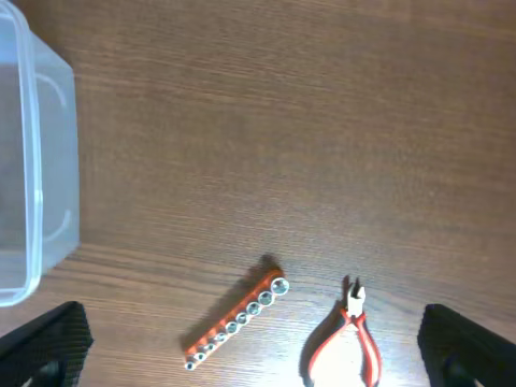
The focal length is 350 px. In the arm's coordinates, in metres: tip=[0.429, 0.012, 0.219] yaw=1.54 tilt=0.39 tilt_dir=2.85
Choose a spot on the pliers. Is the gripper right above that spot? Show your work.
Pliers: pixel (353, 315)
Going straight down, the gripper lands at: (225, 217)
Offset right in the image ≈ 0.124 m
Offset up in the image ≈ -0.096 m
Image right, in the arm's axes = (cos(yaw), sin(yaw)) = (cos(1.54), sin(1.54)) = (0.031, 1.000)
Image up, in the arm's axes = (-sin(yaw), cos(yaw)) = (-1.000, 0.031)
Move = offset right × image right + offset up × image up = 0.124 × (0.031, 1.000) + (-0.096) × (-1.000, 0.031) = (0.100, 0.121) m
Goal = tip + move = (0.429, 0.012) + (0.100, 0.121) = (0.529, 0.133) m
Length of the move = √(0.100² + 0.121²) = 0.157 m
Lined up (within 0.02 m)? 0.157 ≥ 0.02, so no
